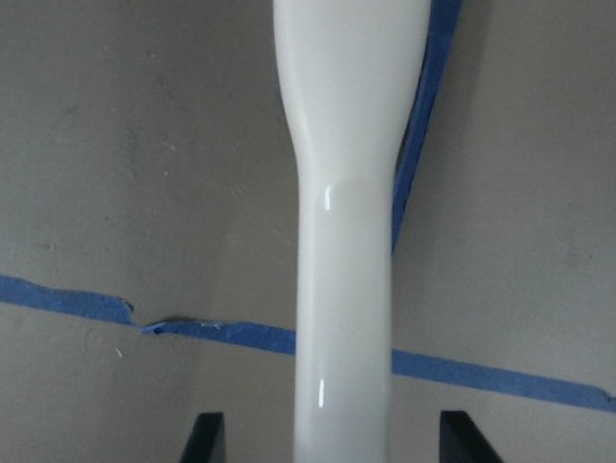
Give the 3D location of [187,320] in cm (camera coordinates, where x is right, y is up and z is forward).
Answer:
(-4.4, -3.3, 19.3)

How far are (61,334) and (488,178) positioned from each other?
6.44 inches

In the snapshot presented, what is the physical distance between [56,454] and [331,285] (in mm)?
145

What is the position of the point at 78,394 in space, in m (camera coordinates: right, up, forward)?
(-0.086, -0.061, 0.195)

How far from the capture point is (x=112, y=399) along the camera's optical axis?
0.197 meters

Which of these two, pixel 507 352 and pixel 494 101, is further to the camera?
pixel 507 352

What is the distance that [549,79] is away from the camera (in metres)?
0.184

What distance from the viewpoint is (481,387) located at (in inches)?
8.24

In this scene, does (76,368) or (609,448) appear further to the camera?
(609,448)

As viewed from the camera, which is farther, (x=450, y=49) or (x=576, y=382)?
(x=576, y=382)

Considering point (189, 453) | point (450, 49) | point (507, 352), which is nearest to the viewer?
point (189, 453)

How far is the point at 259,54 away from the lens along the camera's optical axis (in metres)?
0.175

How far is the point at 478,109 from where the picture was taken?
18.4 cm

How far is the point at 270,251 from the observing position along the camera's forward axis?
0.190 metres

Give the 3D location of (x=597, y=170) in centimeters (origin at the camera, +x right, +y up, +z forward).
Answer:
(10.4, 2.2, 19.3)

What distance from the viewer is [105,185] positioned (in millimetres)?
180

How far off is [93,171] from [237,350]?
0.268 feet

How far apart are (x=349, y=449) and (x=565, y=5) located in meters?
0.157

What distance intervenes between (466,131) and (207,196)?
9.3 centimetres

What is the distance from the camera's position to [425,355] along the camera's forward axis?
0.204 metres

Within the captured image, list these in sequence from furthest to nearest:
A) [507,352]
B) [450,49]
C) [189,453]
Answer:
[507,352] → [450,49] → [189,453]

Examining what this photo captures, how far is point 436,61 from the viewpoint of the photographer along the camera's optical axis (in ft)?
0.589

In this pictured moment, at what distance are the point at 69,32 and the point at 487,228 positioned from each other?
0.157m
